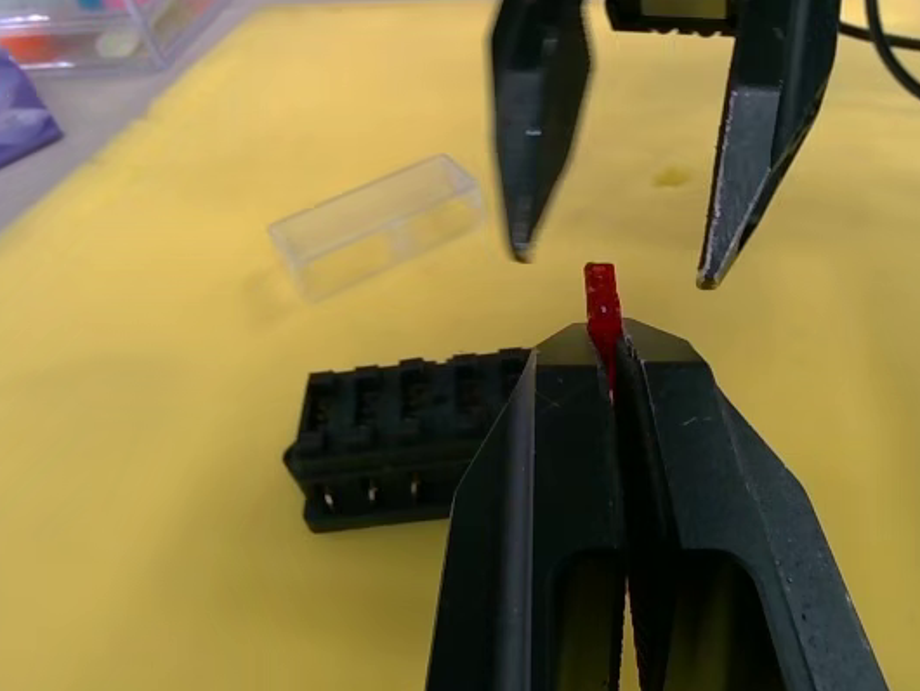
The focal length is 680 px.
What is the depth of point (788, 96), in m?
0.104
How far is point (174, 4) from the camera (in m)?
0.546
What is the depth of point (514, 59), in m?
0.122
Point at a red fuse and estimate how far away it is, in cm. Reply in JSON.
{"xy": [601, 309], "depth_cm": 9.0}
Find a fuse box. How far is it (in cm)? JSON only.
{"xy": [398, 434], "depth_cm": 20.1}
